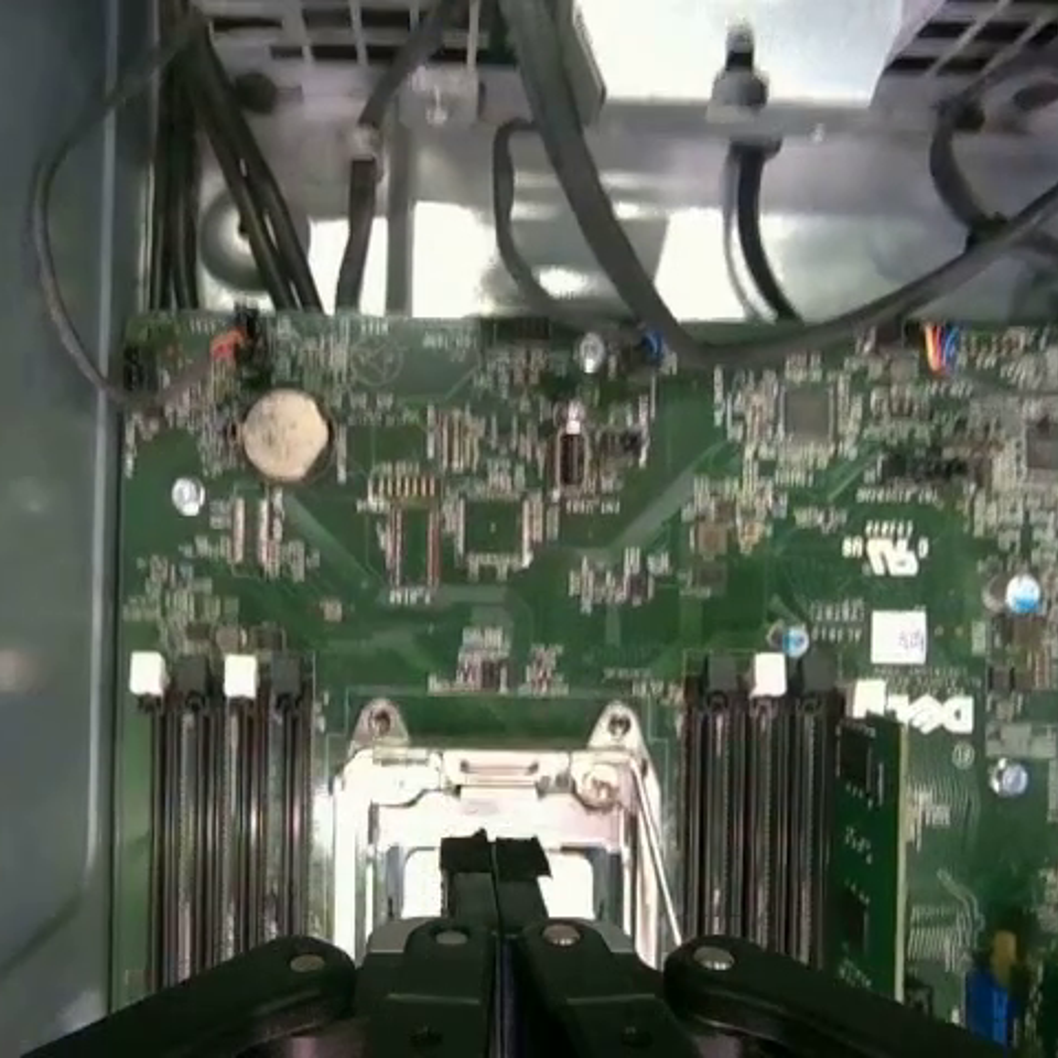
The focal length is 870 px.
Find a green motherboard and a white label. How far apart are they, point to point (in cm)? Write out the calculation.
Green motherboard: pixel (783, 640), depth ≈ 20.1 cm
White label: pixel (895, 629), depth ≈ 20.9 cm
Gap across the image ≈ 3.1 cm
Depth gap = 20.9 - 20.1 = 0.8 cm
Total distance = √(gap across the image² + depth gap²) = √(3.1² + 0.8²) = 3.2 cm
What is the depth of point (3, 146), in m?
0.158
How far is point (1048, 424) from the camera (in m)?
0.209
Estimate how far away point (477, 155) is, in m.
0.224
